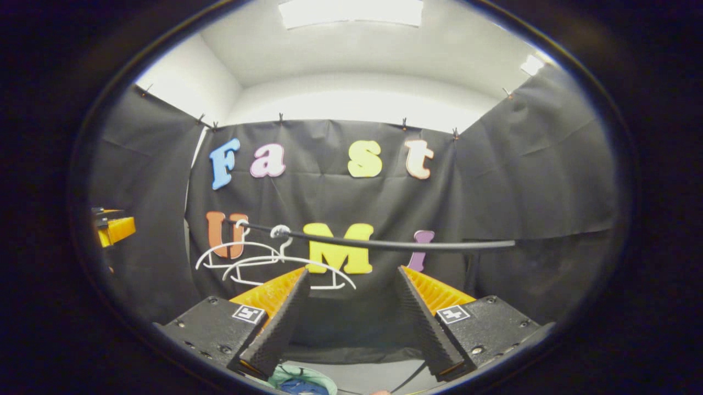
> Give an estimate of the distance between the spot at pixel (258, 289) and the spot at pixel (375, 116). [centimetres]
130.0 centimetres
> Give an estimate of the distance between the spot at pixel (210, 153) and the spot at pixel (393, 193). [centimetres]
122.9 centimetres
> Give an estimate of the distance between the spot at pixel (434, 269) and the spot at pixel (283, 122). [centimetres]
137.6 centimetres
